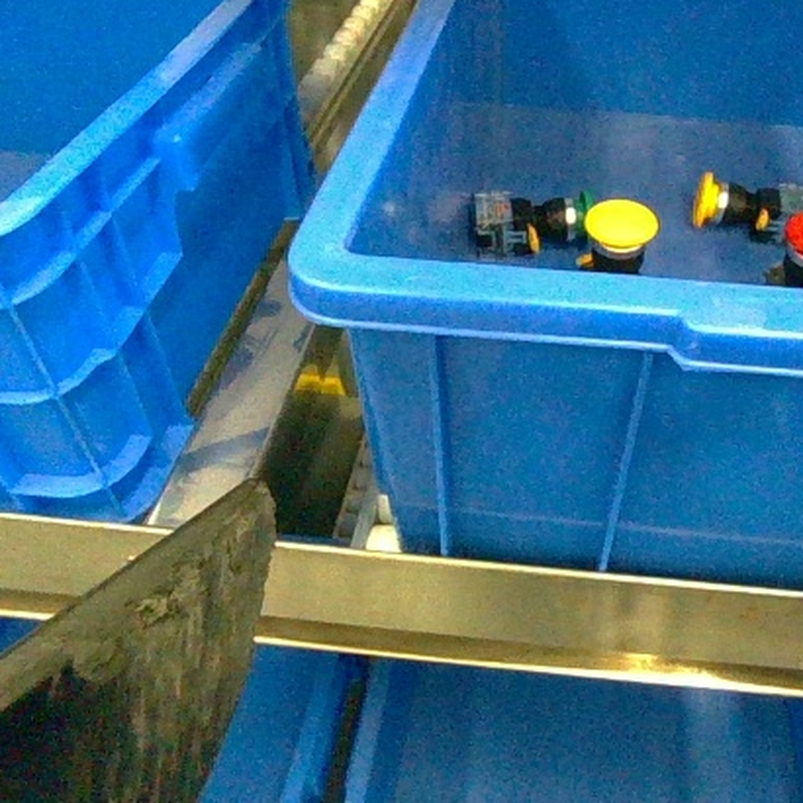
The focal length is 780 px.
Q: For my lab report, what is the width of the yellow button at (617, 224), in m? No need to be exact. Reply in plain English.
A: Edge to edge, the yellow button at (617, 224) spans 0.04 m.
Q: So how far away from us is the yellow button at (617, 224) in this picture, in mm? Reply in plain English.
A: The yellow button at (617, 224) sits 447 mm from the camera.
